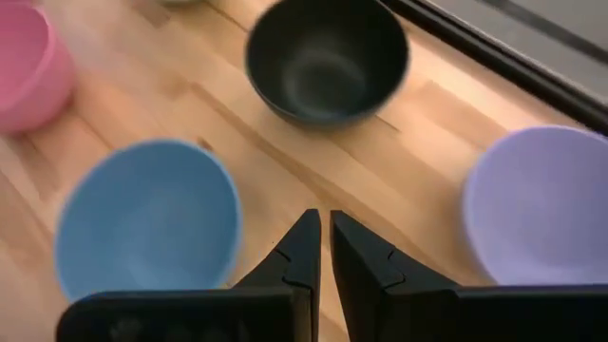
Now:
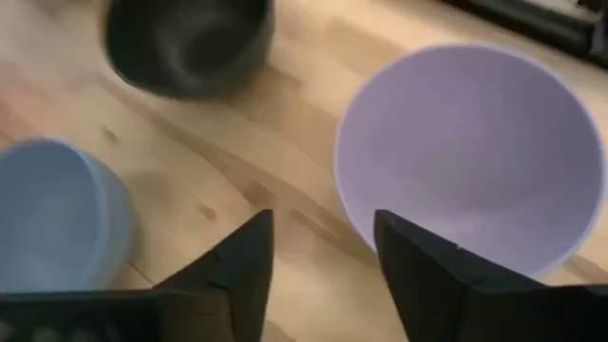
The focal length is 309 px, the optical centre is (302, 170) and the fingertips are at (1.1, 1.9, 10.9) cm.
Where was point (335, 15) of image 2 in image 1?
[429, 79]
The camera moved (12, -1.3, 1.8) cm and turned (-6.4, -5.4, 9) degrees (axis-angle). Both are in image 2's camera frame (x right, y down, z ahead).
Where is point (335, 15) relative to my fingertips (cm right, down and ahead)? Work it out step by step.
Match in image 1: (429, 79)
Lens distortion: small
With the camera's turn undone = (429, 79) rotated by (6.4, 5.4, -9) degrees = (451, 12)
Disparity in x = 451 - 335 = 116 px
Pixels from centre = 451 - 302 = 149 px
Depth = (focal length × move right - pixels from centre × move ahead) / disparity = (309 × 12 - 149 × 1.8) / 116 = (3708 - 268.2) / 116 = 3439.8 / 116 = 29.7 cm
Right of the camera = (x - centre x) × depth / focal length = (335 - 302) × 29.7 / 309 = 3.2 cm
Down from the camera = (y - centre y) × depth / focal length = (15 - 170) × 29.7 / 309 = -14.9 cm
From the fingertips = (right, down, depth) - fingertips = (3.2, -14.9, 29.7) - (1.1, 1.9, 10.9) = (2.1, -16.8, 18.8) cm
Is that point where the fingertips would close? no
